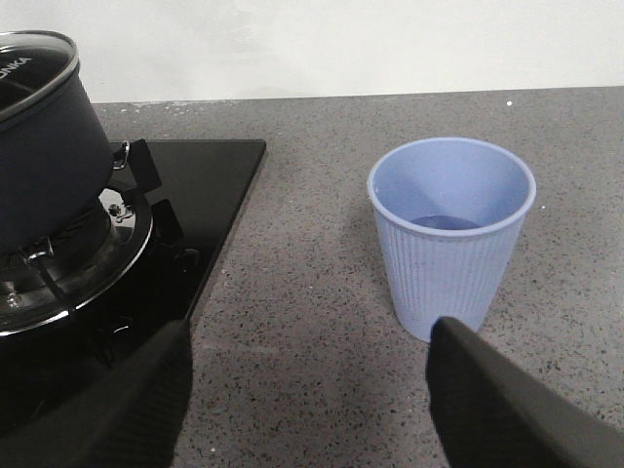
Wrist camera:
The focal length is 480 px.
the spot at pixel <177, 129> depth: 530 millimeters
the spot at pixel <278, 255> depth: 368 millimeters
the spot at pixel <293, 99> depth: 545 millimeters
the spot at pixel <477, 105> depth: 488 millimeters
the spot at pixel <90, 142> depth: 328 millimeters
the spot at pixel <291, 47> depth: 525 millimeters
